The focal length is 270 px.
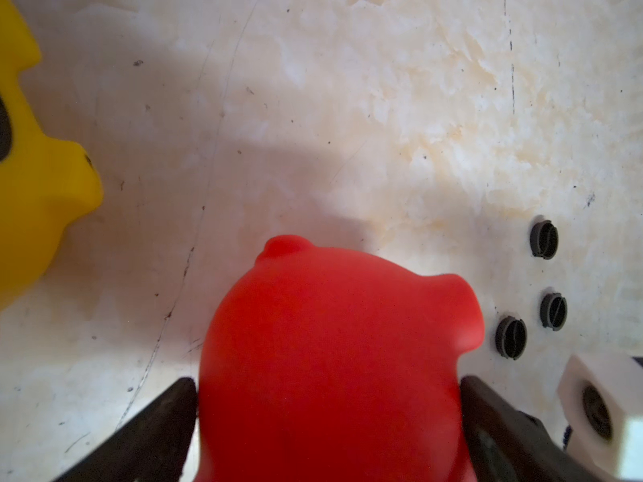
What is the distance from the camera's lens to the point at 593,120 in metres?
0.306

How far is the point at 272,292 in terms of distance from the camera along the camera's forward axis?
3.37 inches

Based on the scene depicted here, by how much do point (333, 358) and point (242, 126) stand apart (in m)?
0.128

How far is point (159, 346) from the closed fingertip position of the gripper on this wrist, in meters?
0.093

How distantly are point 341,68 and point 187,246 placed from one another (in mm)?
141

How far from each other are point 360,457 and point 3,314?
152 millimetres

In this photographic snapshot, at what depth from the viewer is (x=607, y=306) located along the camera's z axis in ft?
1.053

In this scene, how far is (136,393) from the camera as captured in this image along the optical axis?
135mm

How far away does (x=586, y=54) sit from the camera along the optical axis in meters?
0.299

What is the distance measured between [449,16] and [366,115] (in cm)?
11.8

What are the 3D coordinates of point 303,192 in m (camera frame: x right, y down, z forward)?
(-0.011, -0.028, 0.167)

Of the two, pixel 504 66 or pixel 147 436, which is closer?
pixel 147 436

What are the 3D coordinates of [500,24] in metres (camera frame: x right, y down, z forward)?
(0.160, -0.182, 0.239)

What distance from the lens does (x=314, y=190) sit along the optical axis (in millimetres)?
170

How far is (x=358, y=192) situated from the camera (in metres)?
0.182

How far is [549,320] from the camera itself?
26.1 cm

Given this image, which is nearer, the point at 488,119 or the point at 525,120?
the point at 488,119

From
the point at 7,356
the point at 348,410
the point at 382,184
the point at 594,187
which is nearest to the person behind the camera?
the point at 348,410

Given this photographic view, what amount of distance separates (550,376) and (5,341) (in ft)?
1.341

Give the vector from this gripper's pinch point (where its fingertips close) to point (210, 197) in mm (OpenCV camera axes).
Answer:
(-61, -71, 50)

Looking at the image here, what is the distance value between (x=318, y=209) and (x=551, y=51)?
0.305 meters

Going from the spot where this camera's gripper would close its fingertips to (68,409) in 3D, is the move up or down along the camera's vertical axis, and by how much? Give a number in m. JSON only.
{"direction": "down", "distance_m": 0.021}

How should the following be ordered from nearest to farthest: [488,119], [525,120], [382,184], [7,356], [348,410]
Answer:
[348,410] < [7,356] < [382,184] < [488,119] < [525,120]

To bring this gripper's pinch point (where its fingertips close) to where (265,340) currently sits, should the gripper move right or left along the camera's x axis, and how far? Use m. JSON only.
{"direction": "left", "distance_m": 0.017}

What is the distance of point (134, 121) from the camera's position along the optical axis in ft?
0.434

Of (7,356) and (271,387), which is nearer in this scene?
(271,387)

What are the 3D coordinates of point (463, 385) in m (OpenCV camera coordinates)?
(0.048, 0.045, 0.091)
